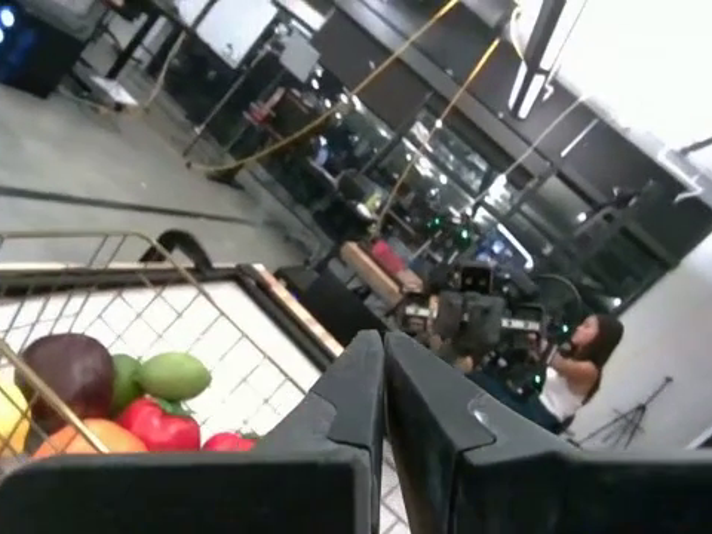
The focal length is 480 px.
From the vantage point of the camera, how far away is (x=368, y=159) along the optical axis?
189.82 inches

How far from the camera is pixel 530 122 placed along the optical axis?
4673 millimetres

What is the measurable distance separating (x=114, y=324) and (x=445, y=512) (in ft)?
1.738

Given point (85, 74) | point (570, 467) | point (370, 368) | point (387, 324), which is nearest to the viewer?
point (570, 467)

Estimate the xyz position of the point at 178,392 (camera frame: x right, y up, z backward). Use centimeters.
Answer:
(-14.7, -10.4, -39.2)

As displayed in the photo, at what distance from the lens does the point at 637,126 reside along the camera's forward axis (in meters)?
4.327

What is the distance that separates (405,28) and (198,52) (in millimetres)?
2088

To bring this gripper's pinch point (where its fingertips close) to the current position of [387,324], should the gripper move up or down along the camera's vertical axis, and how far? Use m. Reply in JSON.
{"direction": "down", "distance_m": 0.236}

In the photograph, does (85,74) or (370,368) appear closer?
(370,368)

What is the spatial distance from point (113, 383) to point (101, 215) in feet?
8.227

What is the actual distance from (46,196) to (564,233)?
4254mm

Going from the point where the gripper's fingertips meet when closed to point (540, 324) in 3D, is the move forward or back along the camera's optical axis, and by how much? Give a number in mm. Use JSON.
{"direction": "forward", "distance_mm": 508}

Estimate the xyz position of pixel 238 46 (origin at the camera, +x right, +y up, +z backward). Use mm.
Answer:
(-1155, 2152, -4656)

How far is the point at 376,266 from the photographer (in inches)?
89.50

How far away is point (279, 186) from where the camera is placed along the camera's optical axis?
5017 mm

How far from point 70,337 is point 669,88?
4.446 m

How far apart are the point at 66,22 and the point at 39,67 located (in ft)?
1.092

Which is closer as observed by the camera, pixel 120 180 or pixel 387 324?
pixel 387 324

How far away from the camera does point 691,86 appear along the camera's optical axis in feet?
11.670

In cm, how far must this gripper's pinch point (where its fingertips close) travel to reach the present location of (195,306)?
61.9

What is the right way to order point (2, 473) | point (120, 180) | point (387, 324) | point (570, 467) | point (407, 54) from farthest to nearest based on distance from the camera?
point (407, 54) > point (120, 180) > point (387, 324) > point (2, 473) > point (570, 467)

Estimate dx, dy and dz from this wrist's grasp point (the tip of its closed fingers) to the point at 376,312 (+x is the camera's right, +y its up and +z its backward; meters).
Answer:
(0.084, -0.189, -2.115)

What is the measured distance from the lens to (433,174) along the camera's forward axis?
4.804 metres

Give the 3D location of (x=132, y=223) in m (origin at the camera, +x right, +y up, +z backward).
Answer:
(-1.305, 0.256, -2.756)

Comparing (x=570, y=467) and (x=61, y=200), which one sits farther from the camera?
(x=61, y=200)

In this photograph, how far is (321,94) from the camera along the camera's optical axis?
4729 millimetres

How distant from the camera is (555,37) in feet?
10.317
